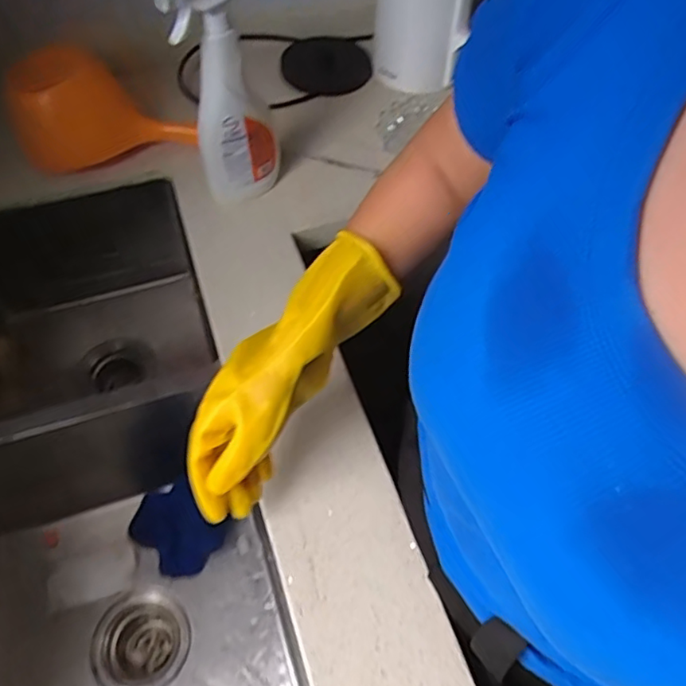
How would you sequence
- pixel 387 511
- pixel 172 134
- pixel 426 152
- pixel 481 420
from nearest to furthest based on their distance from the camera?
pixel 481 420, pixel 426 152, pixel 387 511, pixel 172 134

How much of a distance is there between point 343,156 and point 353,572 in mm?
528

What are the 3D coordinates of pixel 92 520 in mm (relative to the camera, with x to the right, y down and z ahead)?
(-315, 224, 741)

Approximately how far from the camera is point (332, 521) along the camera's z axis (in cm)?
53.0

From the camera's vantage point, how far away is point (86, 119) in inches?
35.97

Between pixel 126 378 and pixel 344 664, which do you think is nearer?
pixel 344 664

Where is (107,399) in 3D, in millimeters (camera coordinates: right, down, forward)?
(-247, 60, 616)

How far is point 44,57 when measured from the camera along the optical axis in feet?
2.527

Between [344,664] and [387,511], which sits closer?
[344,664]

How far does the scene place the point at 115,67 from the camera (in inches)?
34.78

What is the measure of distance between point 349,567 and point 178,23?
0.521m

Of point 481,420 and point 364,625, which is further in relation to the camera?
point 364,625

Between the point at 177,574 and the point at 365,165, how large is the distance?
22.17 inches

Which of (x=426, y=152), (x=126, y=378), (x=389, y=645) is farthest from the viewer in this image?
(x=126, y=378)

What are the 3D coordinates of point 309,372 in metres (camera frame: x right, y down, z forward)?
(-0.026, 0.022, 0.451)

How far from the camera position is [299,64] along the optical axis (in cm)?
92.5

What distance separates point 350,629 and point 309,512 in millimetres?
103

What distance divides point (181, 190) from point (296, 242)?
0.176m

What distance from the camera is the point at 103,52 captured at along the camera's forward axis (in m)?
0.847

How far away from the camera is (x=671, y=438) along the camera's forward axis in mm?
199

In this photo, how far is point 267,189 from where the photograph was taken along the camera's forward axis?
75.5cm

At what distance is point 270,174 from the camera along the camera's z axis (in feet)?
2.440

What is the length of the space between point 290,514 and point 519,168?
0.375 meters
